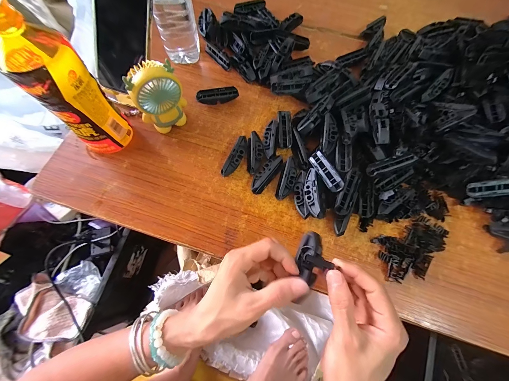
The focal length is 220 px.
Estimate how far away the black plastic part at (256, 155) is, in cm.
34.7
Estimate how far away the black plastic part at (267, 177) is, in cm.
33.6
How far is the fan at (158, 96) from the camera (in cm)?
32.6
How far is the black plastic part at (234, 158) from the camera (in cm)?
34.3
